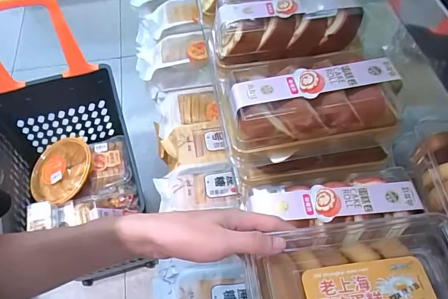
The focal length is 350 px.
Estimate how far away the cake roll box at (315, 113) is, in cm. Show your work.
Edges: (233, 123), (400, 84)
Physical span: about 20.2 cm
Span in pixels = sqrt((400 - 233)^2 + (123 - 84)^2) = 171 px
Distance = focal length * physical span / span in pixels = 350 * 20.2 / 171 = 41.3 cm
